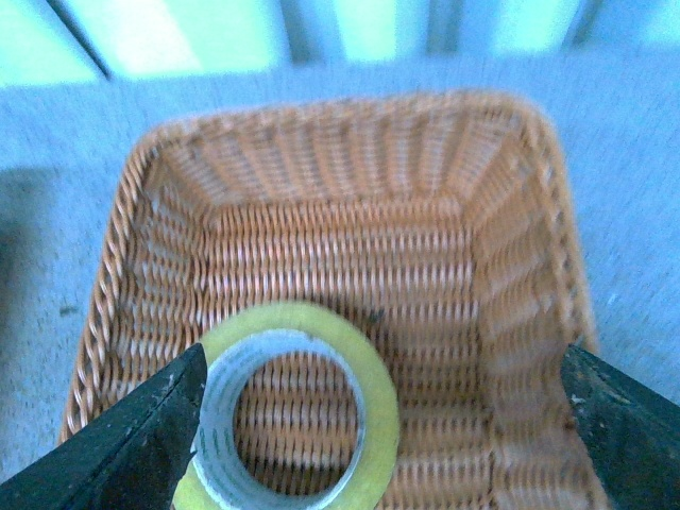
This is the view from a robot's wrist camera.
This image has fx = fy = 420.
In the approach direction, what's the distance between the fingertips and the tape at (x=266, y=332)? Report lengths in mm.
It's 84 millimeters.
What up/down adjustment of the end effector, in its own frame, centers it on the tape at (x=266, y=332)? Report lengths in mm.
For the arm to point straight at the tape at (x=266, y=332), its up/down shift in the end effector's frame is 63 millimeters down.
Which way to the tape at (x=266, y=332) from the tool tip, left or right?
Pretty sure it's left.
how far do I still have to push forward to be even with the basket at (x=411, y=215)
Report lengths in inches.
Around 7.0 inches to go.
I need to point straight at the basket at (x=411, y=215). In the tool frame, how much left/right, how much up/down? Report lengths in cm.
The gripper should go 3.8 centimeters right and 4.3 centimeters down.
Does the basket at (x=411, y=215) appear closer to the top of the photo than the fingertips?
Yes.
